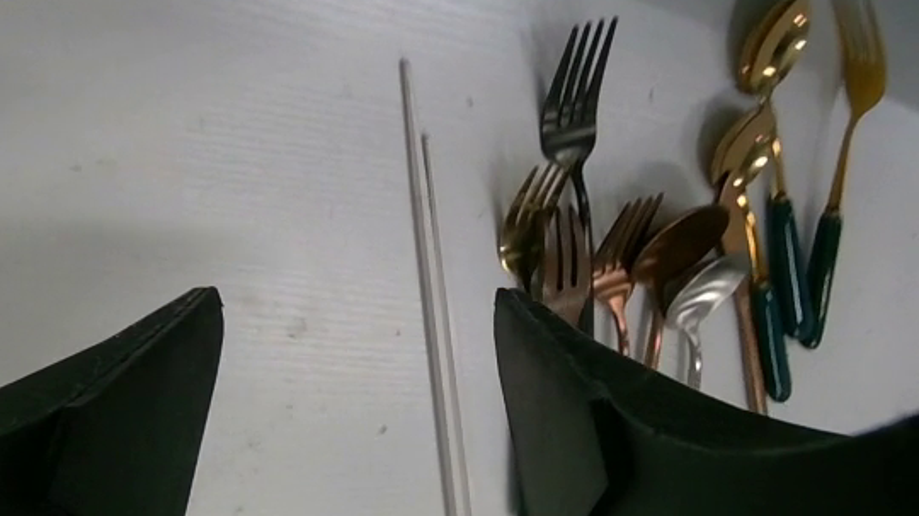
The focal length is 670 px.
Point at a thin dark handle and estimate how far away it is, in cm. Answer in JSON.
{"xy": [788, 275], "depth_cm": 34.4}
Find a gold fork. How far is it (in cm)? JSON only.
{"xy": [523, 223], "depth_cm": 27.5}
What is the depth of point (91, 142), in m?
0.20
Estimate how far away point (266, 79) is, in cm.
21.9
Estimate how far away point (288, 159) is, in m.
0.23
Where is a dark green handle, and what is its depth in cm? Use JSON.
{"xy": [826, 244], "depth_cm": 34.6}
